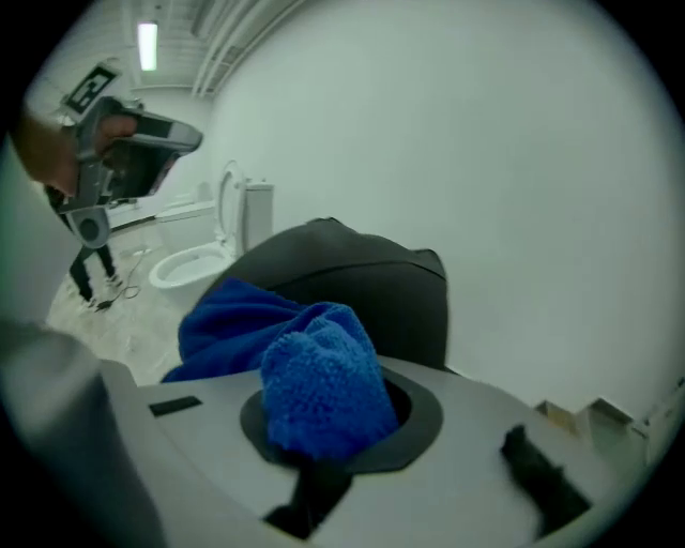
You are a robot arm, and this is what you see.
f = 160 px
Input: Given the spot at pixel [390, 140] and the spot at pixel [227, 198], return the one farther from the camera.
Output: The spot at pixel [227, 198]
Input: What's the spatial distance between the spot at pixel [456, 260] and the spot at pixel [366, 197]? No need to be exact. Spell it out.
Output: Forty-eight centimetres
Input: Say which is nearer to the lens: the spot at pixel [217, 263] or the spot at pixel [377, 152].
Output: The spot at pixel [377, 152]
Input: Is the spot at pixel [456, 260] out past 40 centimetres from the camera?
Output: Yes
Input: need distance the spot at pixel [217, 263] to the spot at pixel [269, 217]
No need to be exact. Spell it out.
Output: Forty centimetres
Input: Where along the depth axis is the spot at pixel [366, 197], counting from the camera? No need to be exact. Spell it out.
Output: Seventy-two centimetres
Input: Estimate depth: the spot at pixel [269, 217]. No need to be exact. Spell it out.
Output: Sixty-seven centimetres
